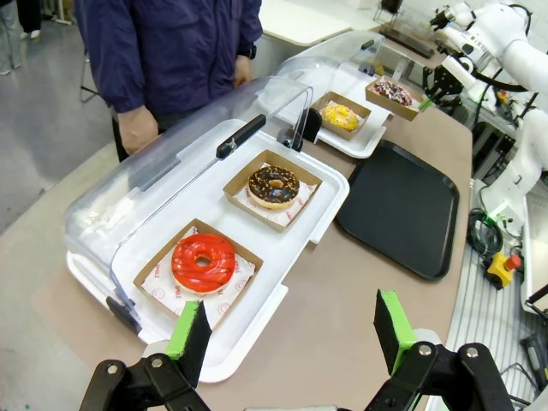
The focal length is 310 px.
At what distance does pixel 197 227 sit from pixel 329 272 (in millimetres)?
227

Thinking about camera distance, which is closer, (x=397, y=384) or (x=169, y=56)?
(x=397, y=384)

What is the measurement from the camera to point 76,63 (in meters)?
2.189

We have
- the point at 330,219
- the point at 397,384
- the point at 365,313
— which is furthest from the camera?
the point at 330,219

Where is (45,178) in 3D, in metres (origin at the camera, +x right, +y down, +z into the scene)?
(-1.279, -0.177, 1.407)

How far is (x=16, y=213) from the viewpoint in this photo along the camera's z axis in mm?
1246

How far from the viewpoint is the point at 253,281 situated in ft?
1.481

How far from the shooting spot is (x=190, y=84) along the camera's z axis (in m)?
0.628

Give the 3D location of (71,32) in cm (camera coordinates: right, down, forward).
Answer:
(-235.1, -206.0, 263.3)

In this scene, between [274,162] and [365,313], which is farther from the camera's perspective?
[274,162]

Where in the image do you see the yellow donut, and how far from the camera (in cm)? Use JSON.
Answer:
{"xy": [342, 116], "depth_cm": 73.9}

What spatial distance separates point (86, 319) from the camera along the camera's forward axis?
1.231 ft

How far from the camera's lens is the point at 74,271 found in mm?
395

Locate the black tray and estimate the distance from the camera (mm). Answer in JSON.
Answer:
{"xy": [396, 206], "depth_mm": 631}

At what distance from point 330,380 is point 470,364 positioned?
1.199 ft

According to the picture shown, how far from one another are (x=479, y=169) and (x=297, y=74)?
1.916 meters

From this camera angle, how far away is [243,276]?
459 millimetres

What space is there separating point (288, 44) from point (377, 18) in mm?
1102

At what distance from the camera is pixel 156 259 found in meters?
0.435
